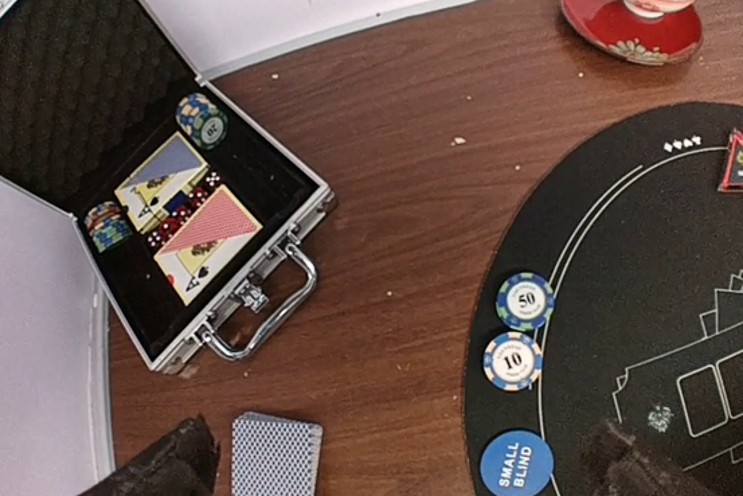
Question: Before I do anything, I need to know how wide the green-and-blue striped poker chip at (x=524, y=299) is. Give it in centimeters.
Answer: In reality, the green-and-blue striped poker chip at (x=524, y=299) is 4.0 cm wide.

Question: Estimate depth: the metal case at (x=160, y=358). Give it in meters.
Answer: The metal case at (x=160, y=358) is at a depth of 0.308 m.

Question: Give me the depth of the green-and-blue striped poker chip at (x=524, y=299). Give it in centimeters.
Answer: From the lens, the green-and-blue striped poker chip at (x=524, y=299) is about 30.1 cm away.

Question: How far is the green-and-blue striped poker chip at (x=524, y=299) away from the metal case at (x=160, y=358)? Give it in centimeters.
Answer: The green-and-blue striped poker chip at (x=524, y=299) and the metal case at (x=160, y=358) sit about 27.7 cm from each other.

